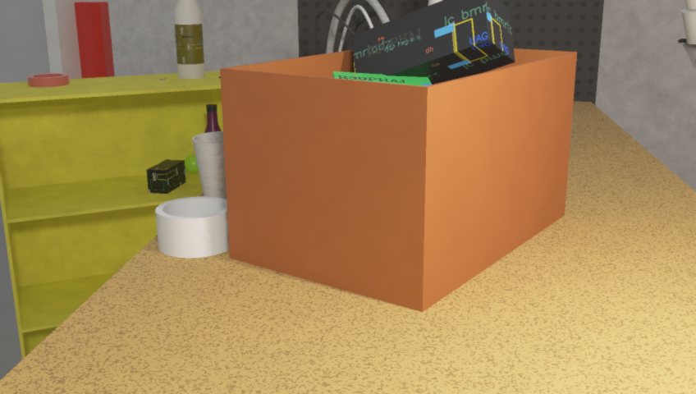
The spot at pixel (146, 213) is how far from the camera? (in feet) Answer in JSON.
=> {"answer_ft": 8}
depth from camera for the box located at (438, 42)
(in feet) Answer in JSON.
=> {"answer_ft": 3}
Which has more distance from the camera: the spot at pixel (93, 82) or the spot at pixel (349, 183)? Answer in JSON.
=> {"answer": "spot at pixel (93, 82)"}
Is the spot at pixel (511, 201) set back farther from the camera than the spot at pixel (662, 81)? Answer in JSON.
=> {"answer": false}
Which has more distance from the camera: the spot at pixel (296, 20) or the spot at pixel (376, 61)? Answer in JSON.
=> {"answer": "spot at pixel (296, 20)"}
